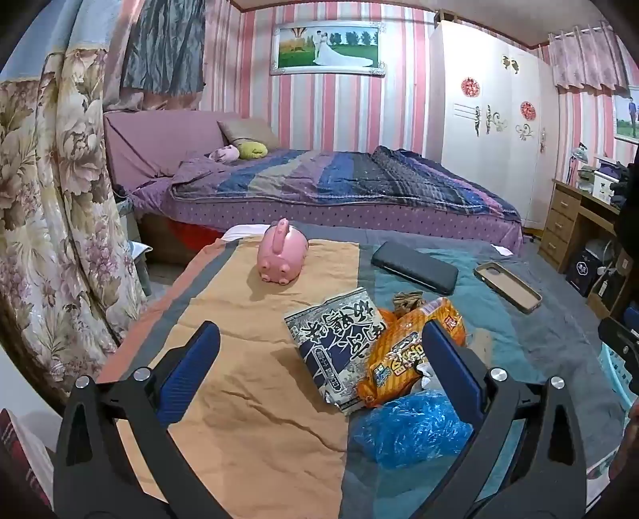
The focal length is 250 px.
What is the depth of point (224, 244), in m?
0.469
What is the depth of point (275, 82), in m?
2.380
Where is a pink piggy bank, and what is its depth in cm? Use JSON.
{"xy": [282, 249], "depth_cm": 35.6}
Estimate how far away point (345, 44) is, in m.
2.055
